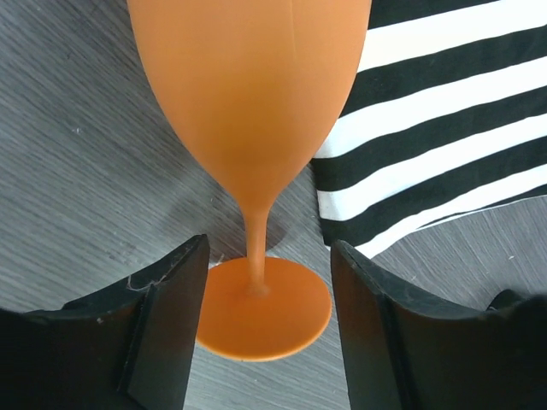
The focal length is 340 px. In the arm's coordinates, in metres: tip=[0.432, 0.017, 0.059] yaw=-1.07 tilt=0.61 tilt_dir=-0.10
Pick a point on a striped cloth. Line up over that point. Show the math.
Striped cloth: at (438, 138)
Going straight down, the gripper lands at: (266, 241)
Error right in the picture: about 0.123 m
Error up in the picture: about 0.034 m
Picture right, in the arm's axes = (cos(yaw), sin(yaw)) = (cos(-1.07), sin(-1.07)) = (0.480, -0.877)
Picture up, in the arm's axes = (-sin(yaw), cos(yaw)) = (0.877, 0.480)
Move = error right * picture right + error up * picture up = 0.123 * (0.480, -0.877) + 0.034 * (0.877, 0.480) = (0.089, -0.092) m
Target = tip + move = (0.432, 0.017) + (0.089, -0.092) = (0.521, -0.075) m
Length of the move = sqrt(0.089^2 + (-0.092)^2) = 0.128 m
Lined up before the move (within 0.02 m)? 0.128 >= 0.02, so no
